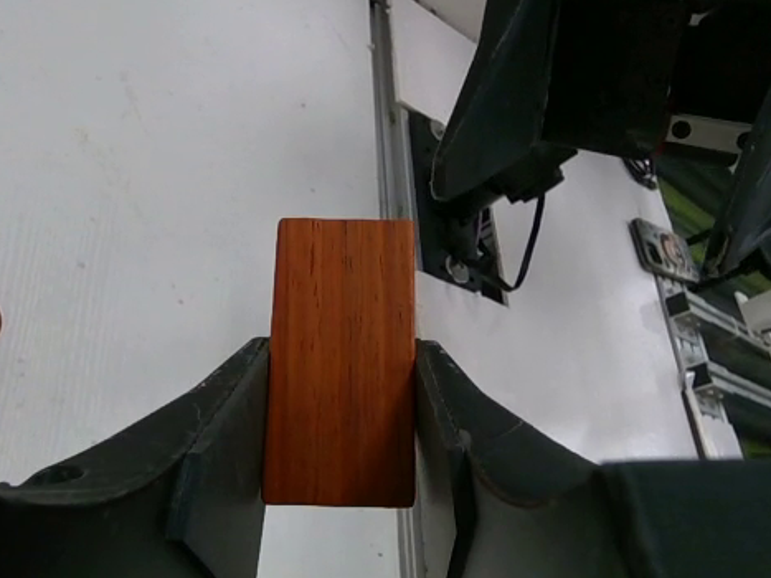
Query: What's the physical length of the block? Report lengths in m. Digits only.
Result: 0.058
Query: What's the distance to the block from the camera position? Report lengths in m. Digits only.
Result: 0.128
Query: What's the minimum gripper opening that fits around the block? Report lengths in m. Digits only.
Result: 0.029
